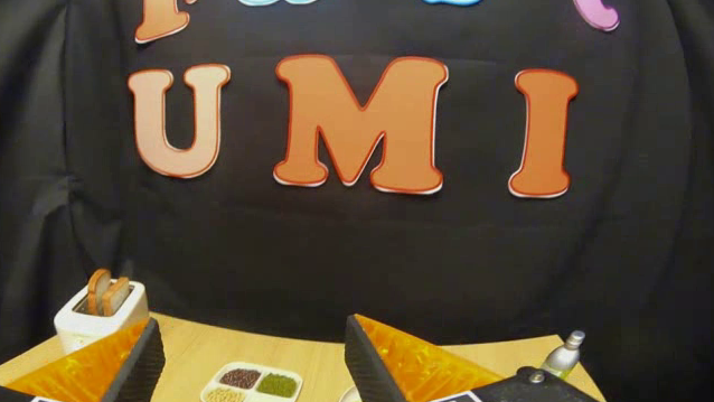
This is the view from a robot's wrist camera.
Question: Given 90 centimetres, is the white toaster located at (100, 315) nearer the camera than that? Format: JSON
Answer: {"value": true}

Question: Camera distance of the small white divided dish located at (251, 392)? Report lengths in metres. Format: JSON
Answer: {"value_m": 0.565}

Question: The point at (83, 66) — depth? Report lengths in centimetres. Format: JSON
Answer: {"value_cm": 78.3}

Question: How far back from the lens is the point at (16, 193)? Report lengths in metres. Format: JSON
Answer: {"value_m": 0.696}

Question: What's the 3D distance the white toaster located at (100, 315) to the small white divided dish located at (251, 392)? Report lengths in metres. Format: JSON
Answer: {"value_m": 0.316}

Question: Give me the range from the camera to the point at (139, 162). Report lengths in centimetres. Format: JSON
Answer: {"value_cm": 82.8}

